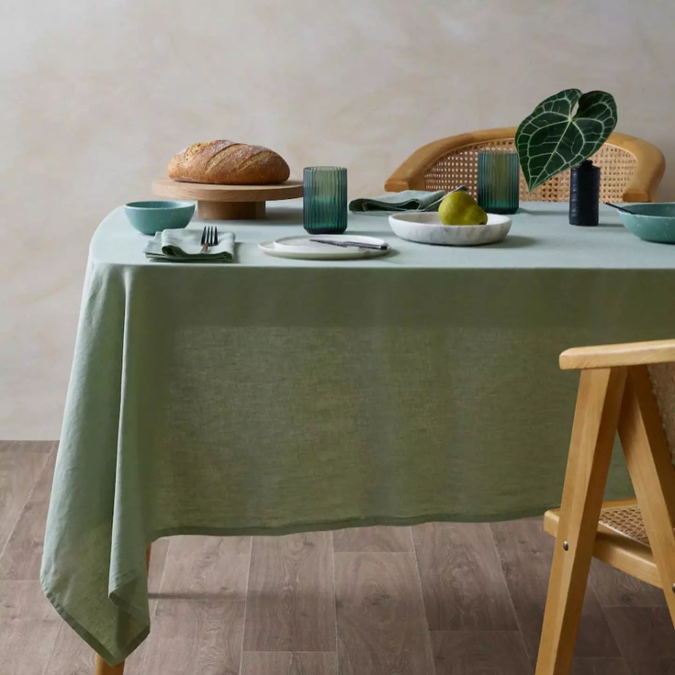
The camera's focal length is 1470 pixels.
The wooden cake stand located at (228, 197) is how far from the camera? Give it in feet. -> Roughly 9.5 ft.
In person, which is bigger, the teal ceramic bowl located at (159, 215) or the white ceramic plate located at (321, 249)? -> The white ceramic plate.
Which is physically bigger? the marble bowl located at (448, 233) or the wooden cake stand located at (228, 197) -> The wooden cake stand.
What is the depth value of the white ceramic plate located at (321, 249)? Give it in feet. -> Roughly 8.2 ft.
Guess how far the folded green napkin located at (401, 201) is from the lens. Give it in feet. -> Roughly 10.2 ft.
